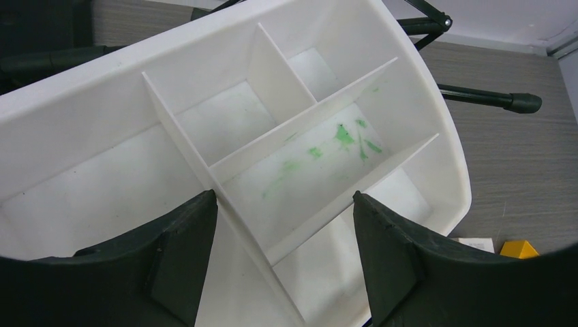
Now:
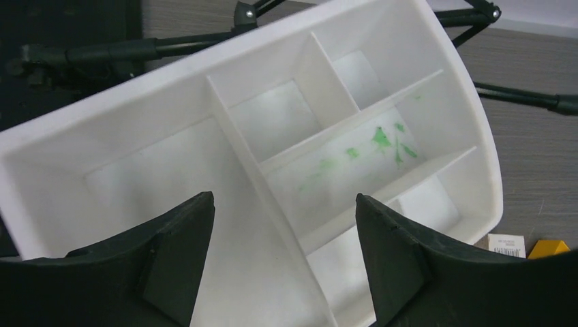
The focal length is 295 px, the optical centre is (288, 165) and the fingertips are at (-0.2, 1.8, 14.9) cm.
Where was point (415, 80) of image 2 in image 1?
[370, 72]
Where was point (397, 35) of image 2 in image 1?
[348, 26]
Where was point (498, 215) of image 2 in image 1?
[468, 203]
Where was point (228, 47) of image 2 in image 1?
[165, 39]
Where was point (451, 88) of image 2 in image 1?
[407, 75]
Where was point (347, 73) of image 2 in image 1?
[304, 73]
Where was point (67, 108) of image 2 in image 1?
out of view
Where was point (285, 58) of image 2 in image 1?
[233, 53]
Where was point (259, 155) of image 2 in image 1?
[210, 159]
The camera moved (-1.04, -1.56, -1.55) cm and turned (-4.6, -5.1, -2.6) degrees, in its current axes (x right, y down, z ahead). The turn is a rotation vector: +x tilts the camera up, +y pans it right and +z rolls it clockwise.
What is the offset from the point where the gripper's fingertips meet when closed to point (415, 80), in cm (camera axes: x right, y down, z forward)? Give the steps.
In image 1: (370, 72)
Lens distortion: small
Without the rotation = (370, 72) rotated by (4.6, 5.1, 2.6) degrees = (407, 47)
Disparity in y = 47 - 80 = -33 px
Pixels from centre = 47 - 165 = -118 px
Depth = (focal length * move down - pixels from centre * move ahead) / disparity = (295 * (-1.56) - (-118) * (-1.55)) / (-33) = (-460.2 - 182.9) / (-33) = -643.1 / (-33) = 19.5 cm
Right of the camera = (x - centre x) * depth / focal length = (415 - 288) * 19.5 / 295 = 8.4 cm
Down from the camera = (y - centre y) * depth / focal length = (80 - 165) * 19.5 / 295 = -5.6 cm
From the fingertips = (right, down, depth) - fingertips = (8.4, -5.6, 19.5) - (-0.2, 1.8, 14.9) = (8.6, -7.4, 4.6) cm
Would closing now pinch that exact spot? no
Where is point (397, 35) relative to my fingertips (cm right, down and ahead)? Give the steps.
In image 1: (348, 26)
Lens distortion: small
Without the rotation = (348, 26) rotated by (4.6, 5.1, 2.6) degrees = (386, -4)
Disparity in y = -4 - 35 = -39 px
Pixels from centre = -4 - 165 = -169 px
Depth = (focal length * move down - pixels from centre * move ahead) / disparity = (295 * (-1.56) - (-169) * (-1.55)) / (-39) = (-460.2 - 261.95) / (-39) = -722.15 / (-39) = 18.5 cm
Right of the camera = (x - centre x) * depth / focal length = (397 - 288) * 18.5 / 295 = 6.8 cm
Down from the camera = (y - centre y) * depth / focal length = (35 - 165) * 18.5 / 295 = -8.2 cm
From the fingertips = (right, down, depth) - fingertips = (6.8, -8.2, 18.5) - (-0.2, 1.8, 14.9) = (7.0, -10.0, 3.6) cm
Would closing now pinch that exact spot? no
